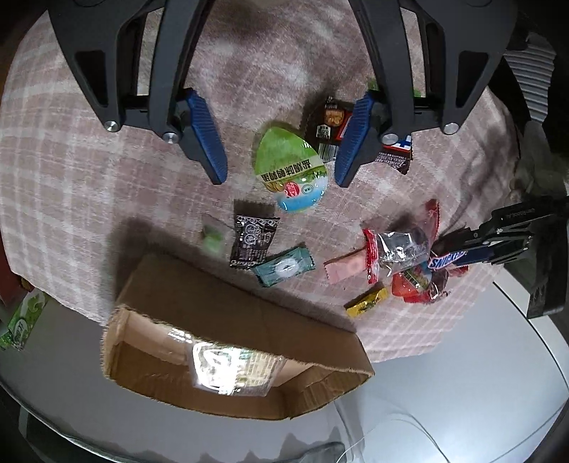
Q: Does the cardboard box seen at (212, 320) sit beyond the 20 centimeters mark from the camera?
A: no
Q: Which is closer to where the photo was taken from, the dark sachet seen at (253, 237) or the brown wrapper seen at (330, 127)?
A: the brown wrapper
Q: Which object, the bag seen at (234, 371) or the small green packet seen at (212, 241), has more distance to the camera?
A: the bag
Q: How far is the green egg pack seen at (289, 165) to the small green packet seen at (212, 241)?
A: about 7.1 centimeters
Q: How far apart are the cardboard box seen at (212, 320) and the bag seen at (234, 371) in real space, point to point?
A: about 9.3 centimeters
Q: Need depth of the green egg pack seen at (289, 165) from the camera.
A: about 11.8 centimeters
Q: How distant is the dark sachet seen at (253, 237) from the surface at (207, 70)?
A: about 11.3 centimeters
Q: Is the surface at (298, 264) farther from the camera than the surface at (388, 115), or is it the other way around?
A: the surface at (298, 264)
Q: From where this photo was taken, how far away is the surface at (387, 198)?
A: about 16.0 centimeters
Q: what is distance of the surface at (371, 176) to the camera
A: about 14.8 centimeters
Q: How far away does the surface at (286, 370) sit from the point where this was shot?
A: about 26.4 centimeters
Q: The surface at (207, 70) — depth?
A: about 9.4 centimeters
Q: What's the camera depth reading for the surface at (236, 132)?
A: about 11.9 centimeters
